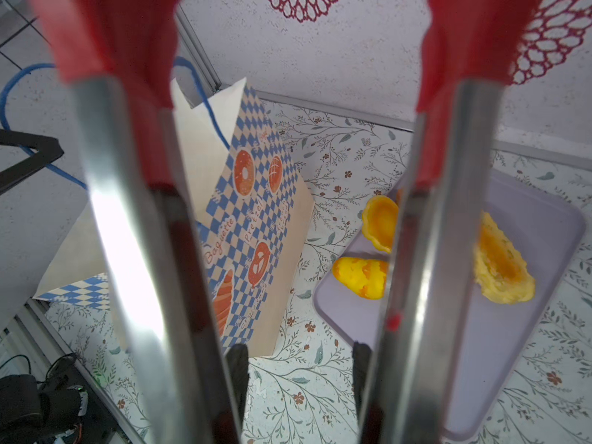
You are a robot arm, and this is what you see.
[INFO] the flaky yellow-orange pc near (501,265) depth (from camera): 343mm.
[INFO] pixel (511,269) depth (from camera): 337mm.
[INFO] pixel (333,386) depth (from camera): 380mm.
